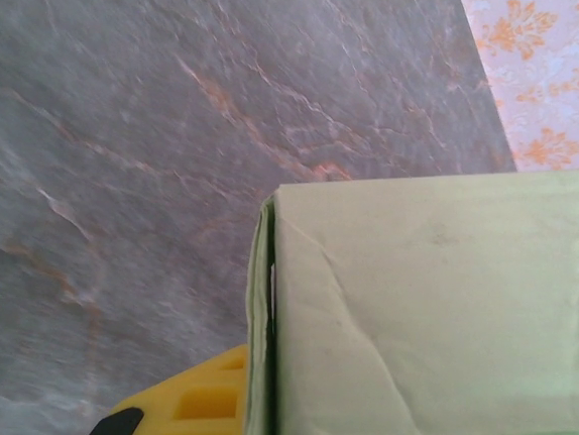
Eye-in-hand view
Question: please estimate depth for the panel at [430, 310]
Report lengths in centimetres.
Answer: 6.6 cm or so.

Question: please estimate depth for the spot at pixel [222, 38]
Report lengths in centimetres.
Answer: 18.4 cm or so.

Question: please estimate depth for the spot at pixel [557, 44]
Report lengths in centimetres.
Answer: 38.1 cm or so.

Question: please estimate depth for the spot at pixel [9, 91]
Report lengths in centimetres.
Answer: 12.3 cm or so.

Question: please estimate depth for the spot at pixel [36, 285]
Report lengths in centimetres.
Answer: 12.6 cm or so.

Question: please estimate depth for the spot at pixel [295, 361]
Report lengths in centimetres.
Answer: 6.1 cm or so.

